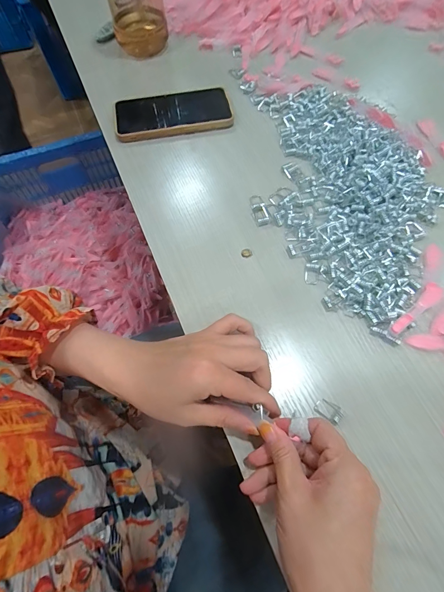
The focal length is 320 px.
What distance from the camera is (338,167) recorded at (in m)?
0.394

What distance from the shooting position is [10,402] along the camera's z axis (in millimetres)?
242

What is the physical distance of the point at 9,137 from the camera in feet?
4.105

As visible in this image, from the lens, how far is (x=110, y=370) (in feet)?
0.876

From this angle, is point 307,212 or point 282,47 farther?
point 282,47

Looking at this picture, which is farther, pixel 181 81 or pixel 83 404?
pixel 181 81

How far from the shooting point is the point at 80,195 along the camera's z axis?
1034mm

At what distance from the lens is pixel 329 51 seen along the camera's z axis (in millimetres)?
511

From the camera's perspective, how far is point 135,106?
442 millimetres

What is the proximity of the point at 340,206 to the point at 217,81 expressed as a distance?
272mm

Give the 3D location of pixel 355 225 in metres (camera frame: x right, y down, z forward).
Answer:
(0.148, -0.078, 0.360)

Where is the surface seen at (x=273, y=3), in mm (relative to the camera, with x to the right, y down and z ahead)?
(83, -478, 529)

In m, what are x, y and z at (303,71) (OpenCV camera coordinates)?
(0.121, -0.334, 0.482)

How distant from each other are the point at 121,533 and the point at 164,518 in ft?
0.240

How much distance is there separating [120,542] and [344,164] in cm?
46.1

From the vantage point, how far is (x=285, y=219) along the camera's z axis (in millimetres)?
371

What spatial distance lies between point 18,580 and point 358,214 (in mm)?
407

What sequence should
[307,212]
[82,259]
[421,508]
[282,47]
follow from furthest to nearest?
[82,259], [282,47], [307,212], [421,508]

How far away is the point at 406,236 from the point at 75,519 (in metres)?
0.403

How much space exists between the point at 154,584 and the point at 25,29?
2.327 metres

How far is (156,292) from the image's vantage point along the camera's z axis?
2.387ft

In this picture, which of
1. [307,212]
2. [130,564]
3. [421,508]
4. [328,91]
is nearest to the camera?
[421,508]

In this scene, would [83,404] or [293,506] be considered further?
[83,404]
